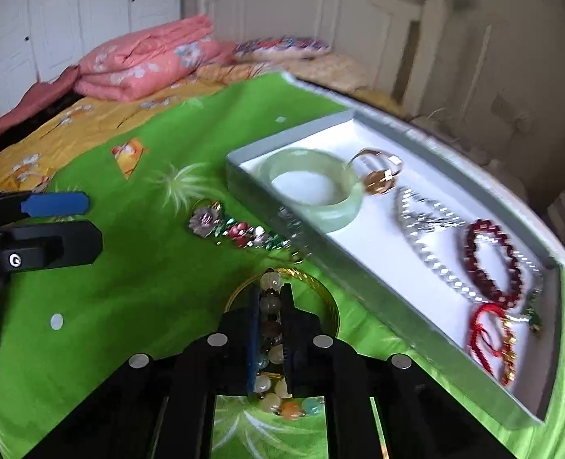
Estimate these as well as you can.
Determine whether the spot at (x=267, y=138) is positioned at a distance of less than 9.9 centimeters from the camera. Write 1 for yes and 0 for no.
0
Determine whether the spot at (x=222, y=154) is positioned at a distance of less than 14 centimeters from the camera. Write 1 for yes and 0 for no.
0
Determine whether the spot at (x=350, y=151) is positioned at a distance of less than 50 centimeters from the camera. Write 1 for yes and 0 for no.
1
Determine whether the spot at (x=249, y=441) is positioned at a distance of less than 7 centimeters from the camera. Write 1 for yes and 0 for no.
0
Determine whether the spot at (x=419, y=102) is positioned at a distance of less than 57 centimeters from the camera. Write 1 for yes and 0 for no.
0
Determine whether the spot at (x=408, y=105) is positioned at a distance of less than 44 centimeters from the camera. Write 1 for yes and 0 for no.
0
